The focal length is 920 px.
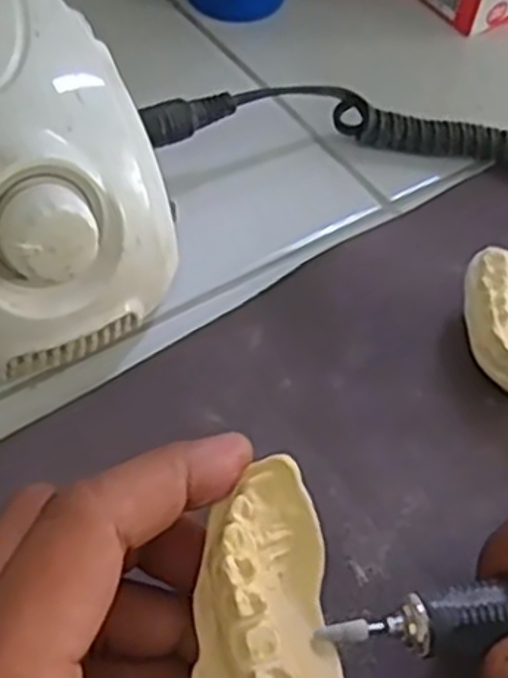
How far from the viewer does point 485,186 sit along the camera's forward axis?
1.267ft

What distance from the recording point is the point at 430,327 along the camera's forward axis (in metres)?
0.334

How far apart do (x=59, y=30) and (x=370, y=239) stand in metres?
0.141

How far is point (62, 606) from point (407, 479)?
14.8 cm

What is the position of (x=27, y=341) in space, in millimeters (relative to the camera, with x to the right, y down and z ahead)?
(-72, 1, 286)

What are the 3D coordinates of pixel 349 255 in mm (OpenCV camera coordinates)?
(37, -32, 355)

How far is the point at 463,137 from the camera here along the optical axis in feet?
1.276

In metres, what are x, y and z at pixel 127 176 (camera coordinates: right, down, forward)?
(-0.041, -0.052, 0.291)

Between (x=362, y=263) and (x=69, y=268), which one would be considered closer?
(x=69, y=268)

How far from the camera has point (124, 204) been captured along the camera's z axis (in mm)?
290

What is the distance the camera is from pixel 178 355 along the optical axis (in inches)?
12.51

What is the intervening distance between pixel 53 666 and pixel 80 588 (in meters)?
0.016

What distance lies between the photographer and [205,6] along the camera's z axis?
44.2cm

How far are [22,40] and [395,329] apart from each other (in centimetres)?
16.0

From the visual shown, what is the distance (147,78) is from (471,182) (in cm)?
15.0

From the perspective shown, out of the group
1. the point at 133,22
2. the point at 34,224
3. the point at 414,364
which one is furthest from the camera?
the point at 133,22

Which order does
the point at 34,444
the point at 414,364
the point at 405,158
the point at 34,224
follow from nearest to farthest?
1. the point at 34,224
2. the point at 34,444
3. the point at 414,364
4. the point at 405,158

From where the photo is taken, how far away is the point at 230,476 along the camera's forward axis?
0.719ft

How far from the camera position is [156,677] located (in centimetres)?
22.5

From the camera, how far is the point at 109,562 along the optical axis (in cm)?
18.9

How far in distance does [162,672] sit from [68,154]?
15.2 cm

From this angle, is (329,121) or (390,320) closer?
(390,320)

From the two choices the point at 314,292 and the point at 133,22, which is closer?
the point at 314,292
